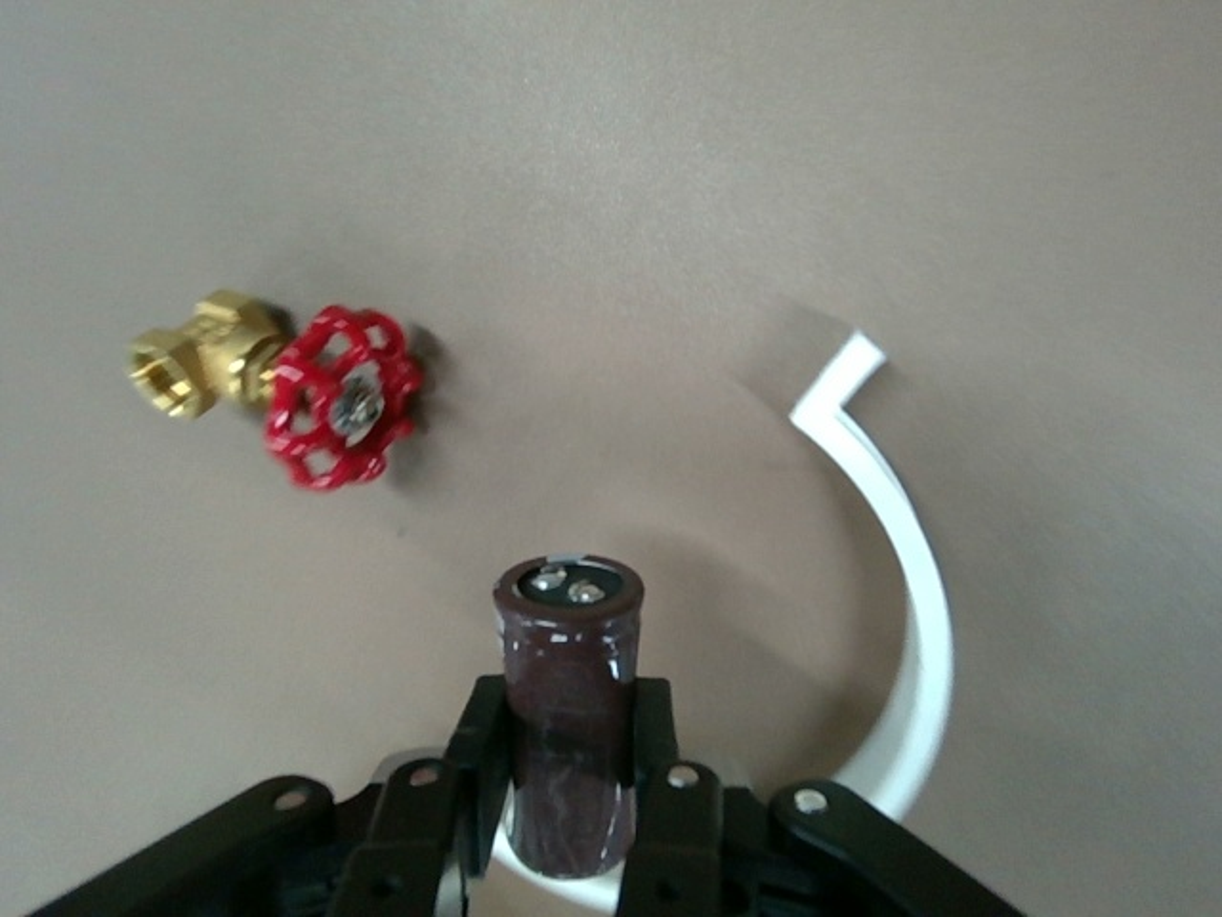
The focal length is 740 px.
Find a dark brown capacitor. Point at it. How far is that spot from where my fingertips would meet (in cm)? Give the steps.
Where the fingertips would meet: pixel (570, 746), depth ≈ 16.4 cm
Dark brown capacitor: pixel (571, 698), depth ≈ 14.0 cm
Ahead = object depth − fingertip depth = 14.0 − 16.4 = -2.4 cm
Right of the fingertips ≈ 0.2 cm
Down from the fingertips ≈ -1.8 cm
Straight-line distance = √(ahead² + right² + down²) = √((-2.4)² + 0.2² + (-1.8)²) = 3.0 cm
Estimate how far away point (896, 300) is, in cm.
18.6
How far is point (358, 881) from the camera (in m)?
0.088
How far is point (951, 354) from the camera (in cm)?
18.5
